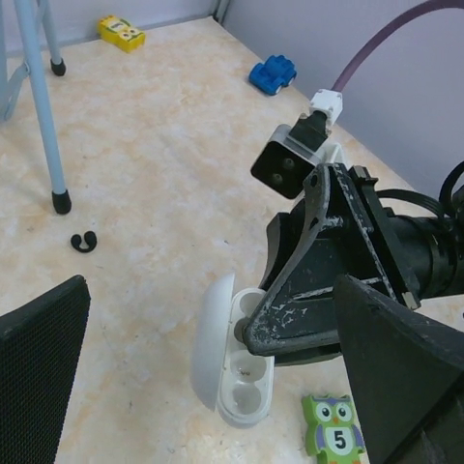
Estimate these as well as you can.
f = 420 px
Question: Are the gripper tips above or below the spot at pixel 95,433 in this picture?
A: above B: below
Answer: A

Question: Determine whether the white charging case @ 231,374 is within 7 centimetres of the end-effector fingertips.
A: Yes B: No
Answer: A

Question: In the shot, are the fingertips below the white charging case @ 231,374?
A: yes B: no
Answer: B

